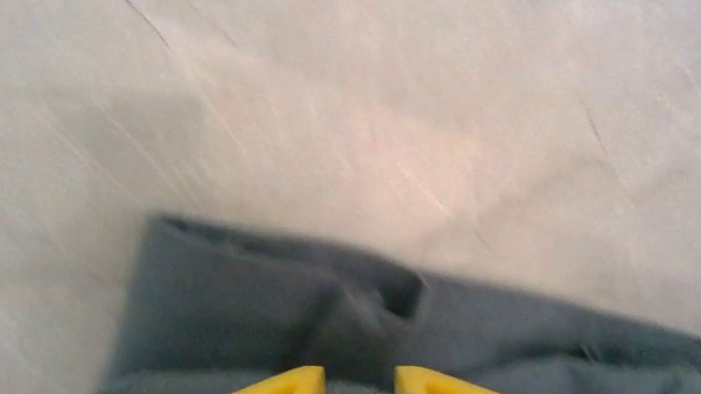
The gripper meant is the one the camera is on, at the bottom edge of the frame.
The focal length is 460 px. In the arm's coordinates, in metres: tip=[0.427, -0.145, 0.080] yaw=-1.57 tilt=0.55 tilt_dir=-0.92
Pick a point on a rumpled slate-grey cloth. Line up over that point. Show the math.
Rumpled slate-grey cloth: pixel (258, 286)
Going straight down, the gripper lands at: (296, 327)
Error right in the picture ≈ -0.010 m
Error up in the picture ≈ 0.013 m
Picture right, in the arm's axes = (cos(yaw), sin(yaw)) = (cos(-1.57), sin(-1.57)) = (0.001, -1.000)
Picture up, in the arm's axes = (-sin(yaw), cos(yaw)) = (1.000, 0.001)
Move = error right × picture right + error up × picture up = -0.010 × (0.001, -1.000) + 0.013 × (1.000, 0.001) = (0.013, 0.010) m
Goal = tip + move = (0.427, -0.145) + (0.013, 0.010) = (0.440, -0.135) m
Distance to move = √(0.013² + 0.010²) = 0.016 m
Lined up already (within 0.02 m)? 0.016 < 0.02, so yes
